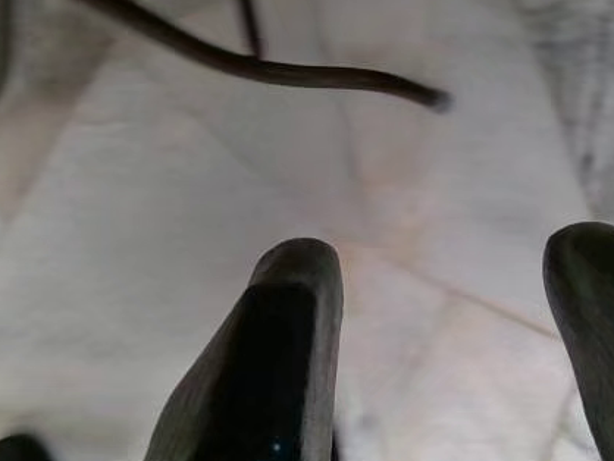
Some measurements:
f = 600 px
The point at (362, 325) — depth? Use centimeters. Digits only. 64.3
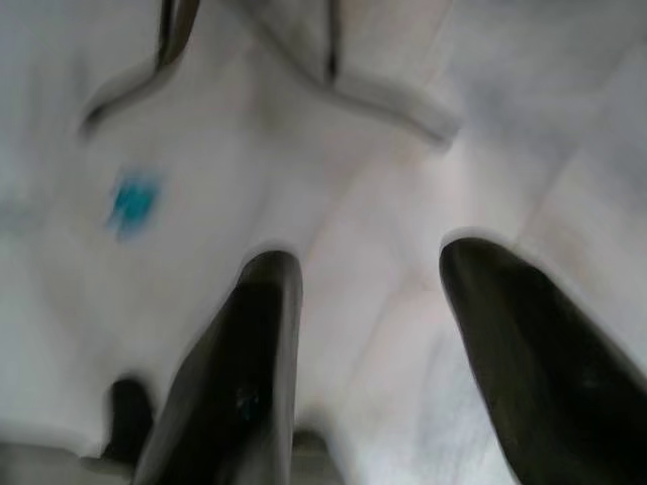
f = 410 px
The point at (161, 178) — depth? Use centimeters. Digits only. 71.9
